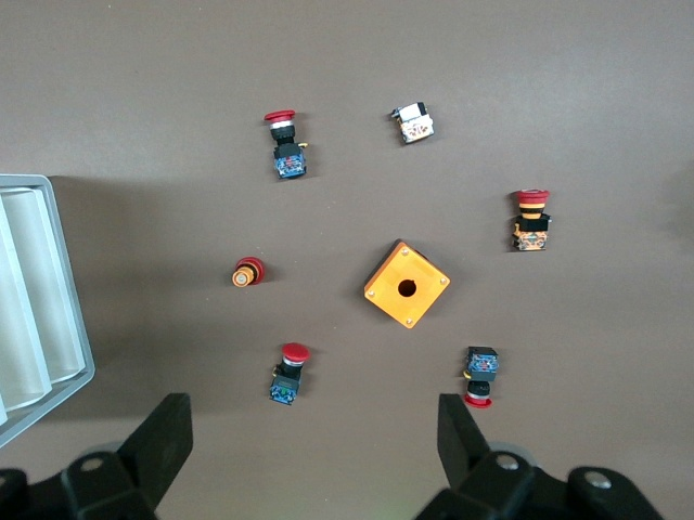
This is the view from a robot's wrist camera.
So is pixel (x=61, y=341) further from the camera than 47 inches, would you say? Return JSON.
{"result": false}
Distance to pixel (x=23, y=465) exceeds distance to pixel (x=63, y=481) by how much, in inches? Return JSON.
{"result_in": 21.1}
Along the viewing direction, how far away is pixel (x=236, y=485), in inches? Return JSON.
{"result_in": 25.0}
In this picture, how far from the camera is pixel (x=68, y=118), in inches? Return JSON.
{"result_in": 20.8}
